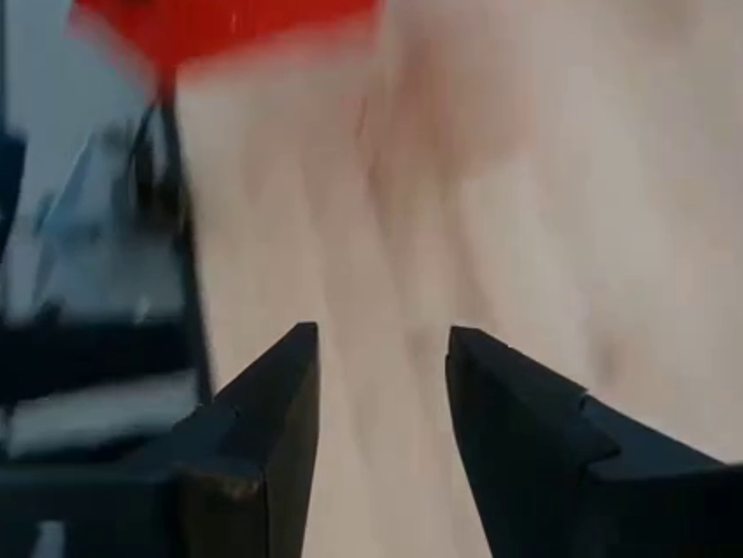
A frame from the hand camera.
how should u move the fingers to reach the red basket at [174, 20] (side, height, depth)
Answer: Travel 9.9 cm left, 6.2 cm up and 23.5 cm forward.
